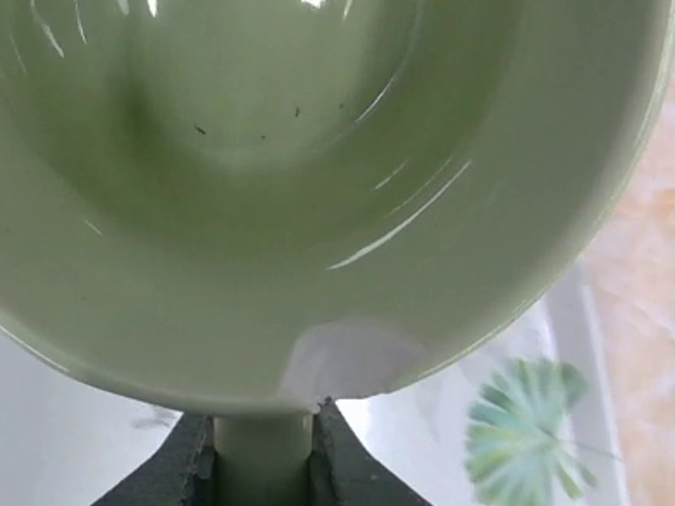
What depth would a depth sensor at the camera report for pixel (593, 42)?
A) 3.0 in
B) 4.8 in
B
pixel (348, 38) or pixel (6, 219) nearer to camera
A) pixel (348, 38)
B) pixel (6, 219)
B
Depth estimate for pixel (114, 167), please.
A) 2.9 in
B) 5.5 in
B
